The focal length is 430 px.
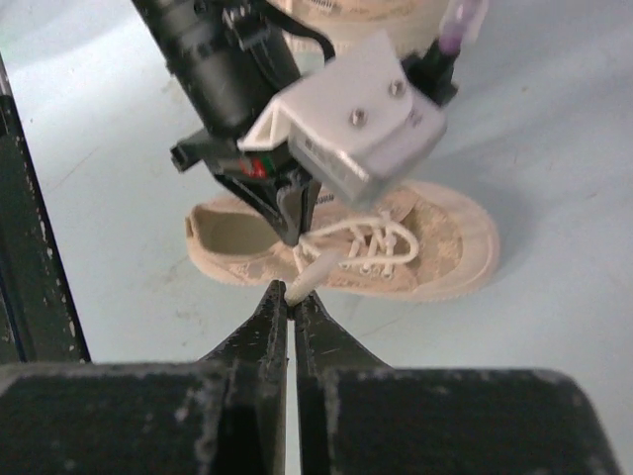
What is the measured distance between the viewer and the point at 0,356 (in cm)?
39.6

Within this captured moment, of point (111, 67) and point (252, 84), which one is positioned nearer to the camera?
point (252, 84)

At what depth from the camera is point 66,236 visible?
404 millimetres

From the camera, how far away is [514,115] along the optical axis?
372 millimetres

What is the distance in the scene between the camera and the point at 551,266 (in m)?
0.360

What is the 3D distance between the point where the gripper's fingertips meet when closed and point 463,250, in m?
0.207

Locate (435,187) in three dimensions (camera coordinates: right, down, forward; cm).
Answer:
(9.1, -3.8, 33.2)

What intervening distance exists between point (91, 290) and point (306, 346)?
37.7 centimetres

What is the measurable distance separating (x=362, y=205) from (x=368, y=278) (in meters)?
0.177

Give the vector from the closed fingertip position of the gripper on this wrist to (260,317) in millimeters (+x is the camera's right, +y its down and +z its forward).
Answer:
(-5, 2, -41)

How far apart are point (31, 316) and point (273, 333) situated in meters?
0.410

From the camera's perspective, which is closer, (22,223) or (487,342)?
(487,342)

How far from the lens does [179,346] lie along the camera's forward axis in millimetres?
385

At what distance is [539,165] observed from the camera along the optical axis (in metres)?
0.367

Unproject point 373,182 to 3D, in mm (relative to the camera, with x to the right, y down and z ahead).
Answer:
(18, -18, 140)

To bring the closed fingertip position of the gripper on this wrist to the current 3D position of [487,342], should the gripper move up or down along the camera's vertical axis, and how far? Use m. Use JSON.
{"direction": "down", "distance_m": 0.069}

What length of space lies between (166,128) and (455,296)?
0.989ft

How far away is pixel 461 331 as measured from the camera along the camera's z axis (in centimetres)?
36.2

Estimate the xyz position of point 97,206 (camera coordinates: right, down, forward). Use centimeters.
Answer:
(-21.5, -3.1, 40.4)

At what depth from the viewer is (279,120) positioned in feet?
0.468

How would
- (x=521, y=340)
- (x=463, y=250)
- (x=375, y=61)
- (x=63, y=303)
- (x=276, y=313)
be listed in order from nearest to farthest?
(x=276, y=313)
(x=375, y=61)
(x=463, y=250)
(x=521, y=340)
(x=63, y=303)

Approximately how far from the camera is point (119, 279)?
396mm

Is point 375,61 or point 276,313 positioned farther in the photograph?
point 375,61

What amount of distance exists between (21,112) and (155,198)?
17.9 centimetres

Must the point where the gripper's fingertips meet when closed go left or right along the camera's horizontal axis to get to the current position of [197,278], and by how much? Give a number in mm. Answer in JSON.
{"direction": "left", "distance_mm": 101}

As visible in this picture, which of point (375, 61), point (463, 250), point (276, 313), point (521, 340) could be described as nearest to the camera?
point (276, 313)

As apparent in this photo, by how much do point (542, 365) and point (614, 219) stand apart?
133 mm
